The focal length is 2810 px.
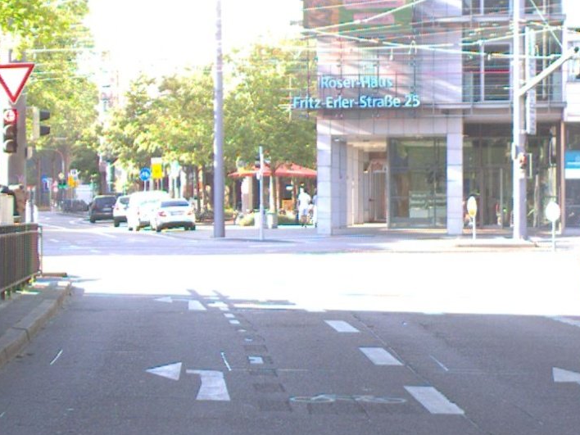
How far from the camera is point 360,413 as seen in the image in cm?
2030

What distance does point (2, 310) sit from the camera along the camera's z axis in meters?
31.3

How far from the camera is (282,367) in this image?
2561 centimetres

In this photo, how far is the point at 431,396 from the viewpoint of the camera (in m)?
21.7

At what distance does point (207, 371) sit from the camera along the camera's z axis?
2469 cm
